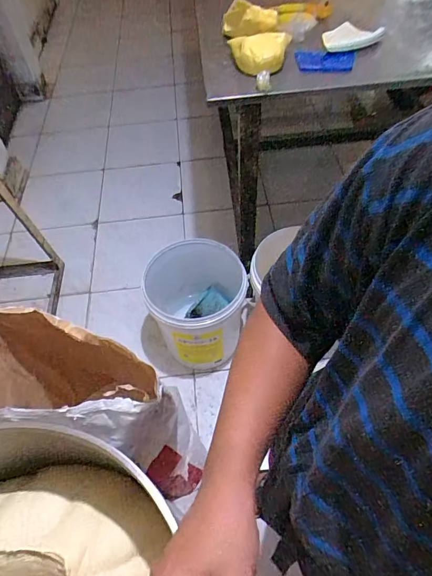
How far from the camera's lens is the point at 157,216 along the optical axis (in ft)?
6.33

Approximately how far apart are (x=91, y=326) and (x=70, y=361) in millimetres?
566

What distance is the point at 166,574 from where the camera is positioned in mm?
261

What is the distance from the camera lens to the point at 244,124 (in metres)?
0.93

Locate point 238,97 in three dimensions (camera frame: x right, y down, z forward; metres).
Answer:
(0.047, -0.394, 0.821)

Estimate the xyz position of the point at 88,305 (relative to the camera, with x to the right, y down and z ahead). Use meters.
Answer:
(-0.526, 0.073, 1.635)

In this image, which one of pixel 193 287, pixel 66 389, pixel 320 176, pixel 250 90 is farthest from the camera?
pixel 193 287

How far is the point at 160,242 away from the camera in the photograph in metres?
1.94

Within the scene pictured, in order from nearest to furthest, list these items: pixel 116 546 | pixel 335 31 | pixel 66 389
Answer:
pixel 116 546 → pixel 335 31 → pixel 66 389

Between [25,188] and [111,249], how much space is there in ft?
2.34

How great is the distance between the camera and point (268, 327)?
1.198 ft

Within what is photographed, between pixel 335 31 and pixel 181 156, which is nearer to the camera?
pixel 335 31

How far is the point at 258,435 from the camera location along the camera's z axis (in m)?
0.32

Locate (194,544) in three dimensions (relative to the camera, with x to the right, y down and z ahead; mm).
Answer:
(-15, 176, 272)

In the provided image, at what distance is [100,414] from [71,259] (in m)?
1.47

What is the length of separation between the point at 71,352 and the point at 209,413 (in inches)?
20.70

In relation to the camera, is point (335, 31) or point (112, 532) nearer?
point (112, 532)

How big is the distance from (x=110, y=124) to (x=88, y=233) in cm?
90.3

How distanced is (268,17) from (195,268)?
0.78 m

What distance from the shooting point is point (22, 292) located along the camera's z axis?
5.711 feet

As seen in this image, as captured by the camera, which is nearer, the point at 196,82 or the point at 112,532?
the point at 112,532

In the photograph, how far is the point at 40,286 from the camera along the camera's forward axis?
1758mm

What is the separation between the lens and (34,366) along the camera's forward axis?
101.1cm
